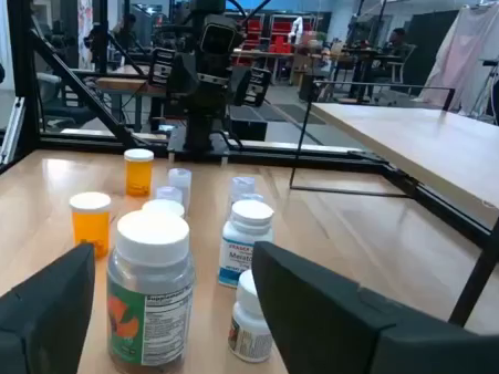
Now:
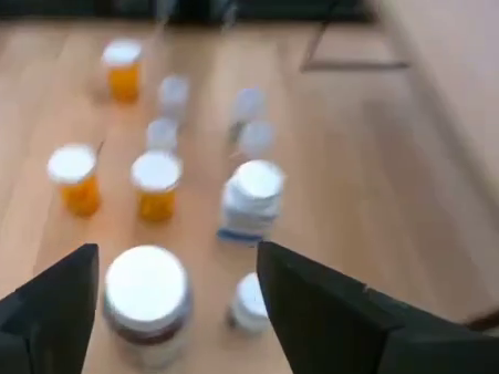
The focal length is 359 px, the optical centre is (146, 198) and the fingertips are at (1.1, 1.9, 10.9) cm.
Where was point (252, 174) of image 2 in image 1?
[246, 204]
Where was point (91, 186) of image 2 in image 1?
[104, 222]
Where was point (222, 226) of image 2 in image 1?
[223, 265]
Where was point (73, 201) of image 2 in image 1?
[86, 226]
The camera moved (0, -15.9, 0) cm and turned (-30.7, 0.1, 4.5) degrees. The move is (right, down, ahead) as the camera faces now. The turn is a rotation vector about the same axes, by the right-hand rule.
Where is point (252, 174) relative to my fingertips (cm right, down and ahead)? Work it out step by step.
Same point in image 1: (246, 204)
Lens distortion: small
Without the rotation = (246, 204) rotated by (30.7, -0.1, -4.5) degrees = (253, -17)
Disparity in y = -17 - 174 = -191 px
Pixels from centre = -17 - 198 = -215 px
Depth = (focal length * move down - pixels from centre * move ahead) / disparity = (359 * (-15.9) - (-215) * 0) / (-191) = (-5708.1 - 0) / (-191) = -5708.1 / (-191) = 29.9 cm
Right of the camera = (x - centre x) * depth / focal length = (252 - 146) * 29.9 / 359 = 8.8 cm
Down from the camera = (y - centre y) * depth / focal length = (174 - 198) * 29.9 / 359 = -2.0 cm
Offset = (right, down, depth) - fingertips = (8.8, -2.0, 29.9) - (1.1, 1.9, 10.9) = (7.7, -3.9, 19.0) cm
Would the fingertips close on that exact spot? no
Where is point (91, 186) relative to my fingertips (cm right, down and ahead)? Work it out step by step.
Same point in image 1: (104, 222)
Lens distortion: small
Without the rotation = (104, 222) rotated by (30.7, -0.1, -4.5) degrees = (92, 20)
Disparity in y = 20 - 186 = -166 px
Pixels from centre = 20 - 198 = -178 px
Depth = (focal length * move down - pixels from centre * move ahead) / disparity = (359 * (-15.9) - (-178) * 0) / (-166) = (-5708.1 - 0) / (-166) = -5708.1 / (-166) = 34.4 cm
Right of the camera = (x - centre x) * depth / focal length = (91 - 146) * 34.4 / 359 = -5.3 cm
Down from the camera = (y - centre y) * depth / focal length = (186 - 198) * 34.4 / 359 = -1.1 cm
Offset = (right, down, depth) - fingertips = (-5.3, -1.1, 34.4) - (1.1, 1.9, 10.9) = (-6.4, -3.0, 23.5) cm
Would the fingertips close on that exact spot? no
